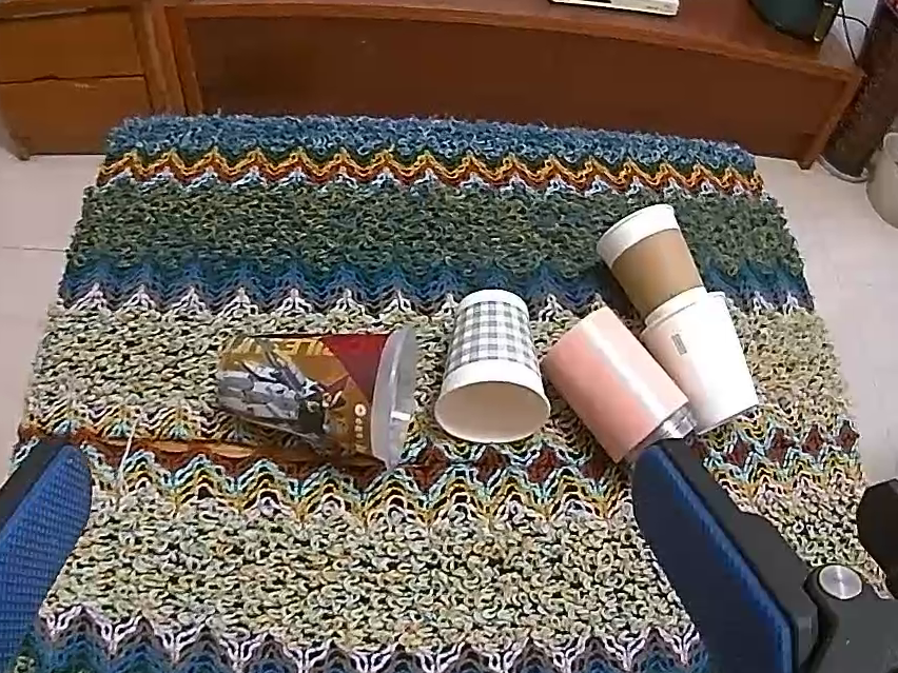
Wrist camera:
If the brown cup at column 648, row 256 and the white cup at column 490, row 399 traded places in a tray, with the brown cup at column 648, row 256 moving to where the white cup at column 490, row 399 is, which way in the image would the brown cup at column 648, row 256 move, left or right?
left

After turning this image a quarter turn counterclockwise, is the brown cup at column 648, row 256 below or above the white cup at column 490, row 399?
above

